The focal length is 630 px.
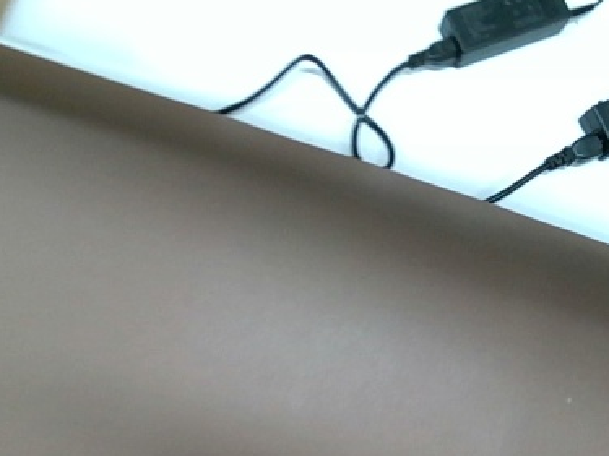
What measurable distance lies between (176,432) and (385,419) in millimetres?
170

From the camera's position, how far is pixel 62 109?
55.8 centimetres

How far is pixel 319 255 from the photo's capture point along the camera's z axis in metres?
0.53

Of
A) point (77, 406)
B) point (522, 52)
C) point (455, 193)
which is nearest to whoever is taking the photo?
point (77, 406)

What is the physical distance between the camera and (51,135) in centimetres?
55.2

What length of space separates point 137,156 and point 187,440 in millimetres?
243

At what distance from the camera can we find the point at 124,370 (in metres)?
0.51

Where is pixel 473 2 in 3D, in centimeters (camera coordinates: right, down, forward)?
(14.5, -19.3, 55.7)

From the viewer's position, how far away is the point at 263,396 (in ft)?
1.65

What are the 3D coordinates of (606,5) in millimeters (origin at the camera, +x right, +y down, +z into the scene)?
(275, -202, 588)

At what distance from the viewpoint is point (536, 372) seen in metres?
0.51

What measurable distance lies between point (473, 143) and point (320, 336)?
0.710 ft

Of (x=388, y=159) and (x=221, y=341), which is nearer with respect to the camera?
(x=221, y=341)

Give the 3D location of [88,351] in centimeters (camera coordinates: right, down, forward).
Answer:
(-17.8, 10.2, 51.1)

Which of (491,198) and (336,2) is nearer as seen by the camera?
(491,198)

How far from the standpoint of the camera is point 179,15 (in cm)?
58.4

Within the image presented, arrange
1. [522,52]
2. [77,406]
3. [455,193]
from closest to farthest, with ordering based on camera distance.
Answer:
[77,406] → [455,193] → [522,52]

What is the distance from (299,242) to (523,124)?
225 millimetres

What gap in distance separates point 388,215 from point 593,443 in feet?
0.83

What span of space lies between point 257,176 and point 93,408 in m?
0.23

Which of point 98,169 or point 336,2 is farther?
point 336,2

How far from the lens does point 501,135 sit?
0.56m

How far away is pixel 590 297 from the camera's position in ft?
1.72
